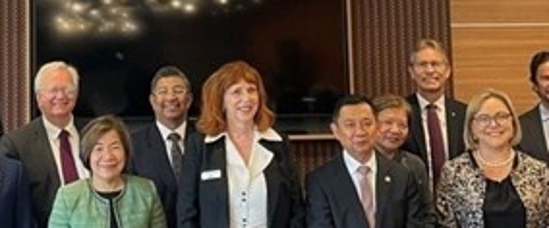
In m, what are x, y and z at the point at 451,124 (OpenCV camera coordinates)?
(0.84, 0.05, 4.39)

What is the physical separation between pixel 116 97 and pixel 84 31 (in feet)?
1.47

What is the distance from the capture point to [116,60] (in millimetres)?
5609

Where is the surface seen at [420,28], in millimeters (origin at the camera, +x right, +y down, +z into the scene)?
(924, -544, 5865)

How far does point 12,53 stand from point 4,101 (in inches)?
11.8

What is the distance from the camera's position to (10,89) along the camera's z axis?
561cm

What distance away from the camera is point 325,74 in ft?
18.8

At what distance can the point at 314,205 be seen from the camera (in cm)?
359

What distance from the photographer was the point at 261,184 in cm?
350

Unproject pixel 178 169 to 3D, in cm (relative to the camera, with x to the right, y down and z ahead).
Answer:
(-41, 23, 390)

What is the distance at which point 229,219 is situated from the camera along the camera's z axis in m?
3.46

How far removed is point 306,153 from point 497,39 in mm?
1414

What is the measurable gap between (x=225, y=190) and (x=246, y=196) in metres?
0.08

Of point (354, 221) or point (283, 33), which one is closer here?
point (354, 221)

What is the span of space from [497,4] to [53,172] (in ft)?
10.8

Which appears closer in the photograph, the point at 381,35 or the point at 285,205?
the point at 285,205

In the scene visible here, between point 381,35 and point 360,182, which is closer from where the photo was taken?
point 360,182

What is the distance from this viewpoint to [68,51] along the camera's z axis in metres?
5.58

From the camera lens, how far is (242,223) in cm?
347

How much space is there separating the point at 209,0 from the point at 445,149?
2026mm

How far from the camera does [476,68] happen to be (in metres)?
5.86
